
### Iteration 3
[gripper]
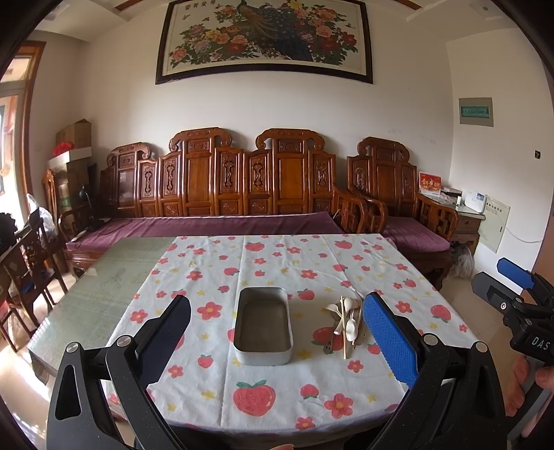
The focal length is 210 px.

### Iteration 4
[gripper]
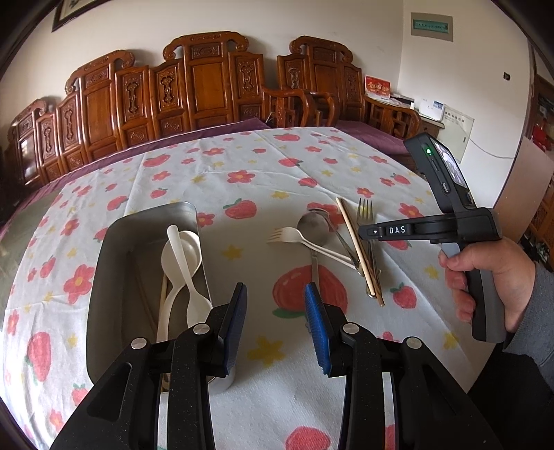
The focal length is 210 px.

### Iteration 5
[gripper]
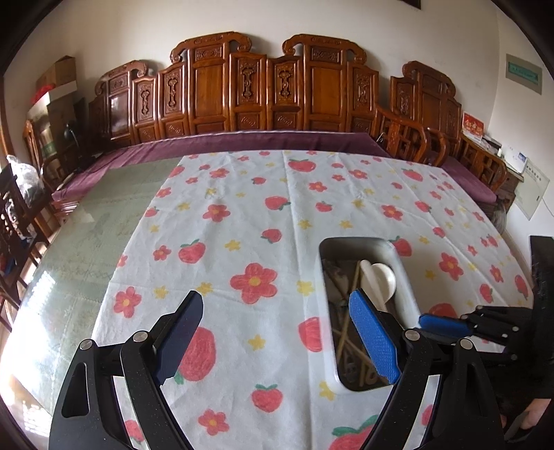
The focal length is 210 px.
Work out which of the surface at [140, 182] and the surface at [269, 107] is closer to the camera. surface at [140, 182]
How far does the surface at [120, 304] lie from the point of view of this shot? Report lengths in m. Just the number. 0.263
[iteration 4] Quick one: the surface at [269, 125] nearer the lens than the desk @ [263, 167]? no
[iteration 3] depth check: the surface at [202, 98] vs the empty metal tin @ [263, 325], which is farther surface at [202, 98]
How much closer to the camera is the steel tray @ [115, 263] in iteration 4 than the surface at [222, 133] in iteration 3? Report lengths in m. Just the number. 1.245
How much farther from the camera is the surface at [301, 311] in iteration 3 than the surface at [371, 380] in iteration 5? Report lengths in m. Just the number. 0.352
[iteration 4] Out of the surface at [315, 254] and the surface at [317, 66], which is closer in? surface at [315, 254]
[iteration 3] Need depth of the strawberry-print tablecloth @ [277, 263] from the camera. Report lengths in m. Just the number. 0.767
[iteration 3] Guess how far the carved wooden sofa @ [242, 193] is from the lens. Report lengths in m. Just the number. 1.555
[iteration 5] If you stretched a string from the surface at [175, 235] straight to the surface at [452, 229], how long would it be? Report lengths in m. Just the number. 0.637
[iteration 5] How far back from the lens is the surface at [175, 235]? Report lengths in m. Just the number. 0.375
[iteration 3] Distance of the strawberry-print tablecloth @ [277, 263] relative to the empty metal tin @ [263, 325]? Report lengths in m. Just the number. 0.300
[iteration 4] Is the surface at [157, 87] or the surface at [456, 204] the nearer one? surface at [456, 204]
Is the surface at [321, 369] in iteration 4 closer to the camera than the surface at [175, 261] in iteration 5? yes
